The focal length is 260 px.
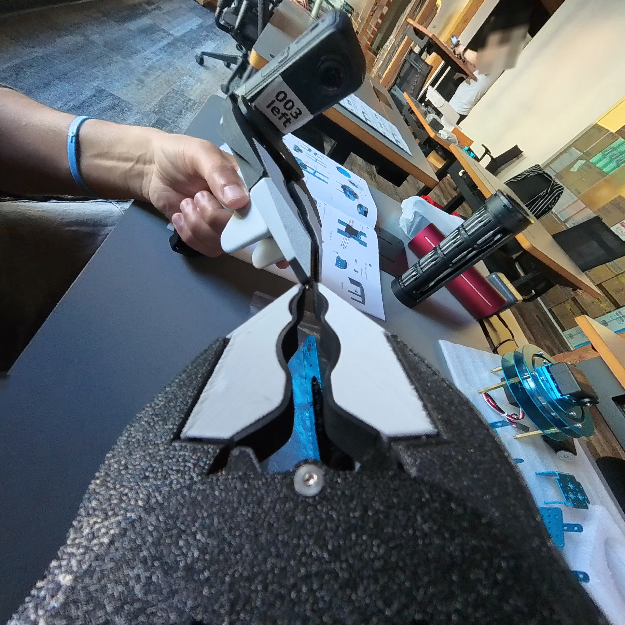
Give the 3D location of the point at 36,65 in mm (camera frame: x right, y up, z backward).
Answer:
(-1410, 1262, -1339)

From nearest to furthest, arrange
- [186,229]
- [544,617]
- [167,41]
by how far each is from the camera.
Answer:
1. [544,617]
2. [186,229]
3. [167,41]

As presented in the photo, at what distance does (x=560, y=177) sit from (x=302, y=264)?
5.692m

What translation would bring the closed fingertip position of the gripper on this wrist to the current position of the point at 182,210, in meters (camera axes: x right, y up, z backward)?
(-0.107, 0.070, -0.066)

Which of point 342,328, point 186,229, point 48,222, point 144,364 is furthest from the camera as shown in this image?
point 48,222

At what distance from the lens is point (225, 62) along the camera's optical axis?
2523 mm

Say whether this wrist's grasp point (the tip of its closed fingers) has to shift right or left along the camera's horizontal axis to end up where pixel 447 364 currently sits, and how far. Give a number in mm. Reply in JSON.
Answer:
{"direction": "right", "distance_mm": 198}

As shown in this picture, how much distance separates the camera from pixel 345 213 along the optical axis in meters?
0.467

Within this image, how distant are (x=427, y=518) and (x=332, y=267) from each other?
1.114 ft

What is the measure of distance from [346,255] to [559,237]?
8.495ft

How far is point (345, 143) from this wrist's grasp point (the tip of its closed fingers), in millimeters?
977

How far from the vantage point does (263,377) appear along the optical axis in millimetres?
79

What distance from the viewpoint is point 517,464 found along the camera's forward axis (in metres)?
0.331

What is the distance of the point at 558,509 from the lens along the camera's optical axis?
0.292m

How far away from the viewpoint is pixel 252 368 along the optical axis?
8.2cm

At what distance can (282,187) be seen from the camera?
6.56 inches

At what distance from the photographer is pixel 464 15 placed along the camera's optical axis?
4.481 m

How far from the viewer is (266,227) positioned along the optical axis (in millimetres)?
161

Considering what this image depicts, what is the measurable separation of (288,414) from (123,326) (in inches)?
7.40

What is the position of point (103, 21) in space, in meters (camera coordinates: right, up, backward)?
(-1.501, 2.089, -1.885)

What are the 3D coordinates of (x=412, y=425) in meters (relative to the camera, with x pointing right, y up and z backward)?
(0.025, -0.028, -0.065)

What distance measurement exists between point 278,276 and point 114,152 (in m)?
0.184

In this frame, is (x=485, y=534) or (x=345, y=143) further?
(x=345, y=143)

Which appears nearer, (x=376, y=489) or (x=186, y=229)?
(x=376, y=489)

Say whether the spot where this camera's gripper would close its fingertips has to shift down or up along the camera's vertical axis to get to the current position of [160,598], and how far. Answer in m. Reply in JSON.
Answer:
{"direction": "down", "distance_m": 0.057}

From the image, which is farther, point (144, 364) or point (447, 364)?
point (447, 364)

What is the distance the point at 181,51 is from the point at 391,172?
2.494 metres
